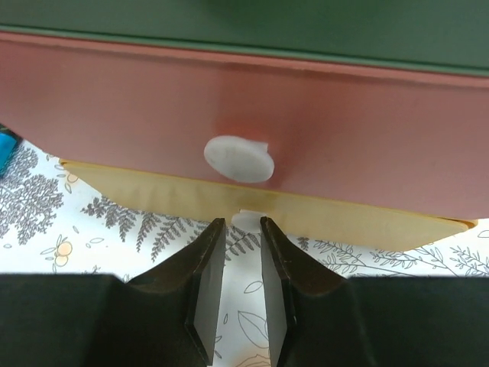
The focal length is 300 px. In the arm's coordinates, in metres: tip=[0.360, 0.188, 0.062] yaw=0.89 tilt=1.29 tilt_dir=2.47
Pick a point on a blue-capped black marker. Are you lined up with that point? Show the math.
Blue-capped black marker: pixel (9, 139)
Where the gripper would land if it went straight down: (241, 225)
Gap right in the image ~ -0.177 m
Gap up in the image ~ 0.080 m
Image right, in the arm's axes = (cos(yaw), sin(yaw)) = (cos(0.89), sin(0.89)) = (0.629, 0.777)
Image up, in the arm's axes = (-sin(yaw), cos(yaw)) = (-0.777, 0.629)
Move = gap right * image right + gap up * image up = -0.177 * (0.629, 0.777) + 0.080 * (-0.777, 0.629) = (-0.173, -0.087) m
New position = tip + move = (0.360, 0.188) + (-0.173, -0.087) = (0.187, 0.101) m
Length of the move = sqrt((-0.173)**2 + (-0.087)**2) = 0.194 m
Lined up (within 0.02 m)? 0.194 >= 0.02, so no
